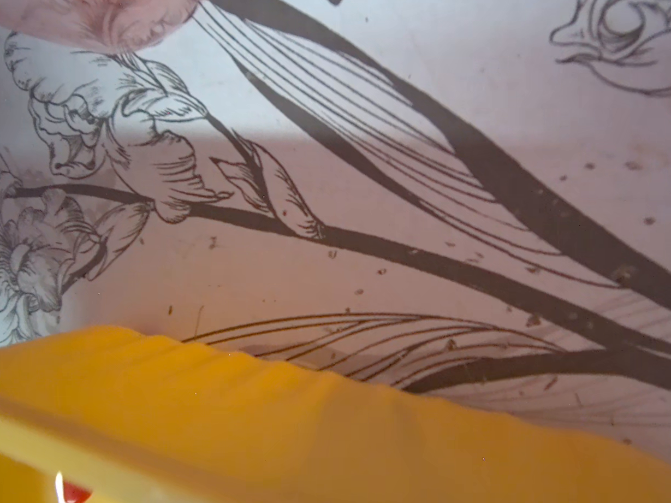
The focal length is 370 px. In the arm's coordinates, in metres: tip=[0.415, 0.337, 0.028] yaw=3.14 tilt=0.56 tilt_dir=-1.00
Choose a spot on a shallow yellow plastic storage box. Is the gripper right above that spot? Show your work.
Shallow yellow plastic storage box: pixel (402, 486)
Going straight down, the gripper lands at: (378, 400)
Error right in the image: about 0.017 m
Error up in the image: about 0.007 m, after correcting for the viewing angle (in raw pixels, the point is below the landing spot)
Image right, in the arm's axes = (cos(yaw), sin(yaw)) = (cos(3.14), sin(3.14)) = (-1.000, 0.002)
Image up, in the arm's axes = (-sin(yaw), cos(yaw)) = (-0.002, -1.000)
Move = error right * image right + error up * image up = 0.017 * (-1.000, 0.002) + 0.007 * (-0.002, -1.000) = (-0.017, -0.007) m
Goal = tip + move = (0.415, 0.337) + (-0.017, -0.007) = (0.398, 0.330) m
Distance to move = sqrt((-0.017)^2 + (-0.007)^2) = 0.018 m
Lined up (within 0.02 m)? 0.018 < 0.02, so yes
